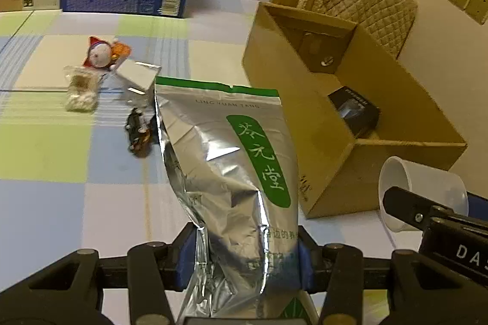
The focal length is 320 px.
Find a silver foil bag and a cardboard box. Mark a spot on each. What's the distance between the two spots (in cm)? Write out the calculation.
Silver foil bag: pixel (228, 150), depth ≈ 14.5 cm
Cardboard box: pixel (349, 163), depth ≈ 31.0 cm
Gap across the image ≈ 11.2 cm
Depth gap = 31.0 - 14.5 = 16.5 cm
Straight-line distance = √(gap across the image² + depth gap²) = √(11.2² + 16.5²) = 19.9 cm
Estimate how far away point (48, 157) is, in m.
0.337
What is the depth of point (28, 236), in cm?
26.3
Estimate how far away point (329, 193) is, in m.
0.343
